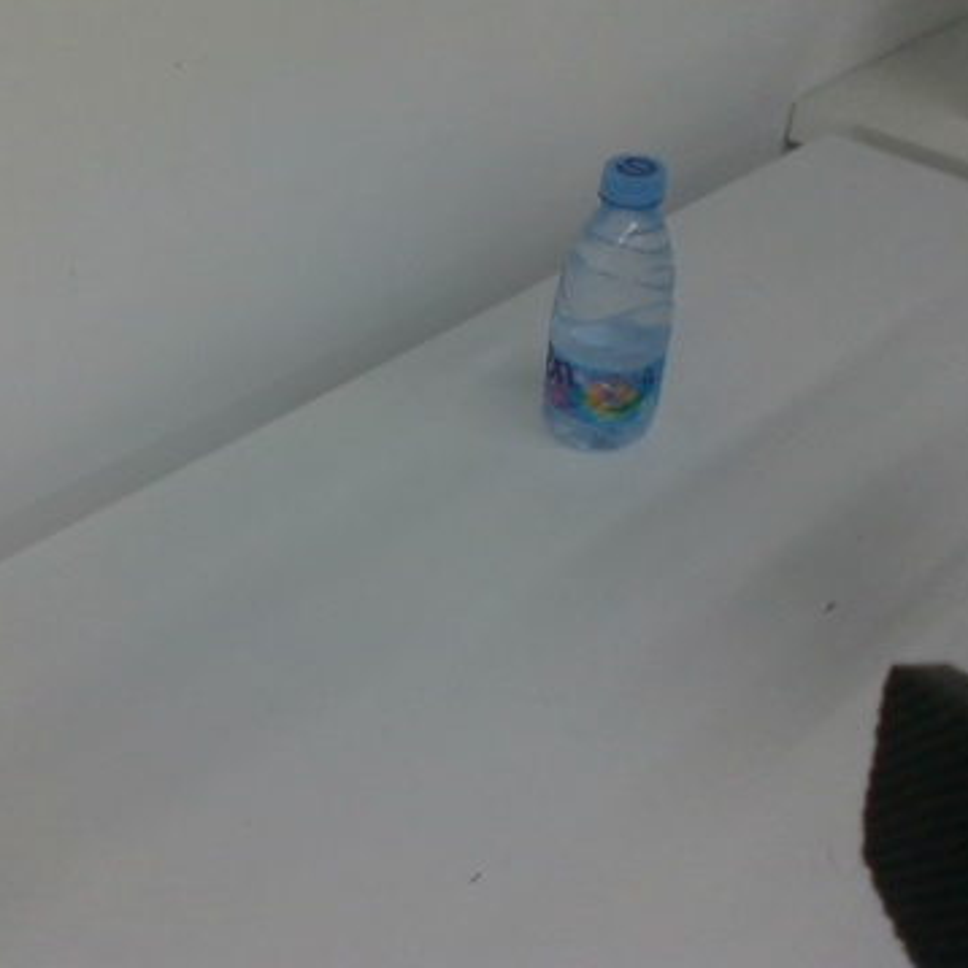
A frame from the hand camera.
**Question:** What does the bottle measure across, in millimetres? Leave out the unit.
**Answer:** 67

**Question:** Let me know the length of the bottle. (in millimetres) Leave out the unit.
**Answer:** 167

